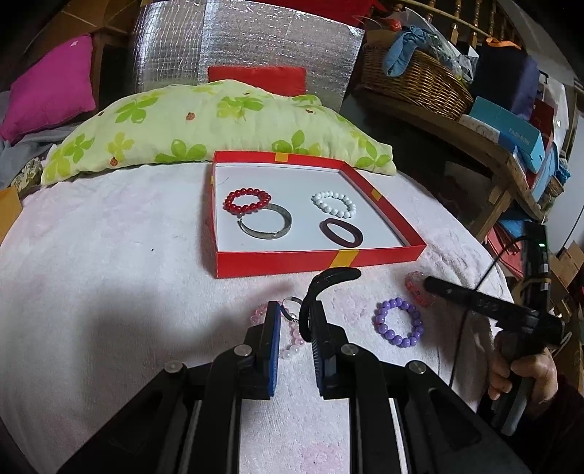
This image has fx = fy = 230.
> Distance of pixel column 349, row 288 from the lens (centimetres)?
22 centimetres
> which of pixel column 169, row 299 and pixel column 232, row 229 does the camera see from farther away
pixel column 232, row 229
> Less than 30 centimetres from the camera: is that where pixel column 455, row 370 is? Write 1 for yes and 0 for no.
1
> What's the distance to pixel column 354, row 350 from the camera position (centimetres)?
7 centimetres
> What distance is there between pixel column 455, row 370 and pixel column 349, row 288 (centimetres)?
15 centimetres
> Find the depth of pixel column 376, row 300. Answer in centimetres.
22 centimetres
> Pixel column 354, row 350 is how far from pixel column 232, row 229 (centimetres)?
20 centimetres
